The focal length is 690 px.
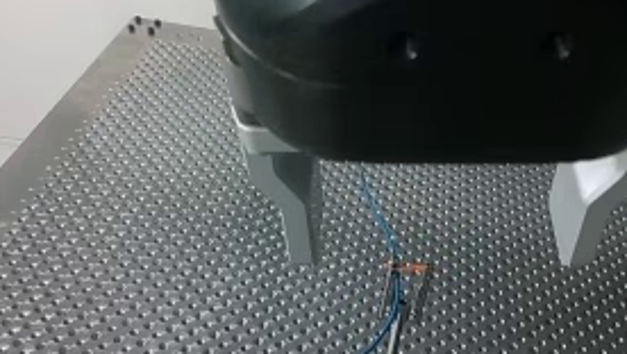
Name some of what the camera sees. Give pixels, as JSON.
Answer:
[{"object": "post", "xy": [394, 339]}]

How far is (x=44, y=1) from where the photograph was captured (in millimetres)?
1693

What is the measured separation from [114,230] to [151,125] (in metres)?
0.199

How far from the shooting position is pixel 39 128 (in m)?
0.881

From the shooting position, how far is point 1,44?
5.876 ft

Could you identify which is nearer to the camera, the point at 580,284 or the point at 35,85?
the point at 580,284

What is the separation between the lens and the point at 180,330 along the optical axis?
643 millimetres

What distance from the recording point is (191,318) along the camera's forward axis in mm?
655

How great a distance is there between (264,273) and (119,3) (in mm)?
1138

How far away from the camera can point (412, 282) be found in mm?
692

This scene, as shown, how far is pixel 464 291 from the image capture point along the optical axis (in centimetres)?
70.0

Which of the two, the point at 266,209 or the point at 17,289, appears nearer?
the point at 17,289

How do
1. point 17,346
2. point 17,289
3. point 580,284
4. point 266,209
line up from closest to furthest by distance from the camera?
point 17,346 → point 17,289 → point 580,284 → point 266,209

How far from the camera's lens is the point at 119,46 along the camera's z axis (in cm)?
106.1

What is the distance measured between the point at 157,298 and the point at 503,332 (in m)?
0.336

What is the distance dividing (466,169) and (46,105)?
134.7 cm

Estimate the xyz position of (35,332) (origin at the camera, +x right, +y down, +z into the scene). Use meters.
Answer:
(-0.244, 0.138, 0.633)

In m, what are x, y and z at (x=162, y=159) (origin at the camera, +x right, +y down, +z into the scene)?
(-0.178, -0.019, 0.848)
